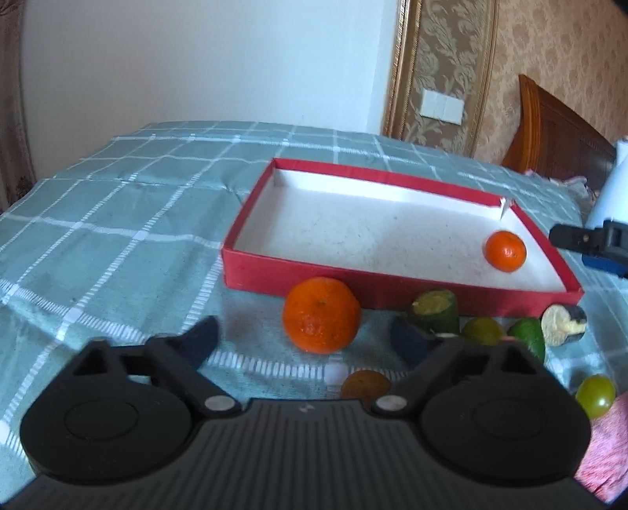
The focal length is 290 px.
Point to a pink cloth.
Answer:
(605, 443)

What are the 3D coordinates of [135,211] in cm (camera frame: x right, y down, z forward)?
(-18.2, -3.9, 27.1)

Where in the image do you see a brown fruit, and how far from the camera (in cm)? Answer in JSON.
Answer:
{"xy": [364, 385], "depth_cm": 12.7}

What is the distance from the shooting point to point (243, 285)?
19.2cm

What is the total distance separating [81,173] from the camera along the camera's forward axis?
0.346 metres

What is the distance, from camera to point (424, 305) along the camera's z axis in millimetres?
160

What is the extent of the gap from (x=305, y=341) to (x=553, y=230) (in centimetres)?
19.3

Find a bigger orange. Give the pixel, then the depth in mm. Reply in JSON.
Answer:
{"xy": [322, 314], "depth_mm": 148}

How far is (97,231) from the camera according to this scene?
0.236 m

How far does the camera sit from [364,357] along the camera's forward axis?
0.163 m

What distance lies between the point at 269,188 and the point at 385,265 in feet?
0.499

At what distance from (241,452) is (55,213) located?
366mm

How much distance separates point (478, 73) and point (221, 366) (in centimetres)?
111.1

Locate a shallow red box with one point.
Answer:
(353,283)

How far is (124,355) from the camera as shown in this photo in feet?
0.264

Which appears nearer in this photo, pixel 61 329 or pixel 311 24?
pixel 61 329

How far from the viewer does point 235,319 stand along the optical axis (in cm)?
17.8

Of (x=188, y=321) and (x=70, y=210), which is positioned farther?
(x=70, y=210)

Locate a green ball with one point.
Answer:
(594, 394)

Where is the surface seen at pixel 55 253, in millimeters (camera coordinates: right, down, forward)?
(-236, 5, 201)

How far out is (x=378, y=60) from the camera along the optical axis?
760mm

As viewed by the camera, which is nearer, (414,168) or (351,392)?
(351,392)
